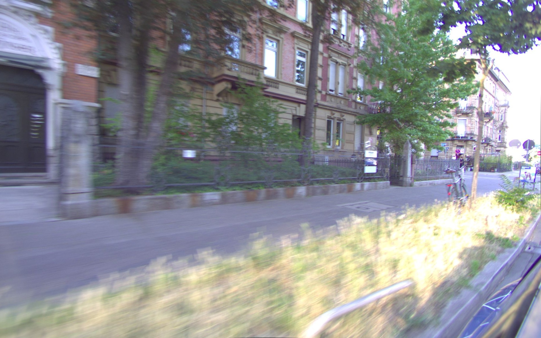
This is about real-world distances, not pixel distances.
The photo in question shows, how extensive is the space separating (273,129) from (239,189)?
3.82m

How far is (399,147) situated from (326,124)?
16.4 feet

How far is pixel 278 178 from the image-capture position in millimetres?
7889

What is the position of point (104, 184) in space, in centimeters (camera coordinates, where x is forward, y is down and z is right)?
(569, 36, -329)

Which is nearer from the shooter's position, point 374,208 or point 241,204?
point 241,204

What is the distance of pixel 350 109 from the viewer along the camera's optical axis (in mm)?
18954

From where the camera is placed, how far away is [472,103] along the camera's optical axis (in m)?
39.9

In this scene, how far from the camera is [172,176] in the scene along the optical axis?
6506mm

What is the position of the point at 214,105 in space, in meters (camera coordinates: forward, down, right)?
(12.78, -2.66, -2.39)

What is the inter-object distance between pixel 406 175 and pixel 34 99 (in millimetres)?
14088

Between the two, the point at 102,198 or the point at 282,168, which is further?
the point at 282,168

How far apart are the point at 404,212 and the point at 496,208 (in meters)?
2.21

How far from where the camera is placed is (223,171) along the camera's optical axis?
744cm

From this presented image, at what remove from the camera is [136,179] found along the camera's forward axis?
18.5ft

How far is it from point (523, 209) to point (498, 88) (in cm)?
5762

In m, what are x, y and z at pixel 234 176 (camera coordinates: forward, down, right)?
(7.40, 0.27, -0.85)

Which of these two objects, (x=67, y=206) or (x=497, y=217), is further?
(x=497, y=217)

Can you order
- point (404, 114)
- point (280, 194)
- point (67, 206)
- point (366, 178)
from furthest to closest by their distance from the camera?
point (404, 114) > point (366, 178) > point (280, 194) > point (67, 206)

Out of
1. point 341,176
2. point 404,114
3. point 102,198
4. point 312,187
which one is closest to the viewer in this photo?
point 102,198

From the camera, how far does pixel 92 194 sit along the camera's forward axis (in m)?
5.02

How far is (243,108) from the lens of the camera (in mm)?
8777

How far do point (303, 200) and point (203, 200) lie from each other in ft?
8.73

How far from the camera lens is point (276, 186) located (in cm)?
762
